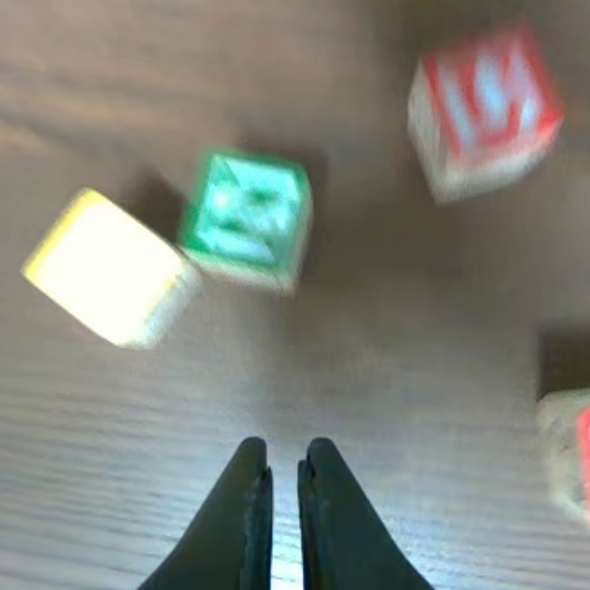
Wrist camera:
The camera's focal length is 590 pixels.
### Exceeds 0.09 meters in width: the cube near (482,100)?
Nope

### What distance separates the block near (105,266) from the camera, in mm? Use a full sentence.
From the viewpoint of this photo, the block near (105,266) is 158 millimeters away.

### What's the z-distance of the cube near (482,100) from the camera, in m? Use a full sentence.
Relative to the camera, the cube near (482,100) sits at a depth of 0.156 meters.

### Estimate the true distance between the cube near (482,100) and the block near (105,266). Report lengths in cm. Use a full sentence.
The cube near (482,100) and the block near (105,266) sit about 11.0 centimeters from each other.

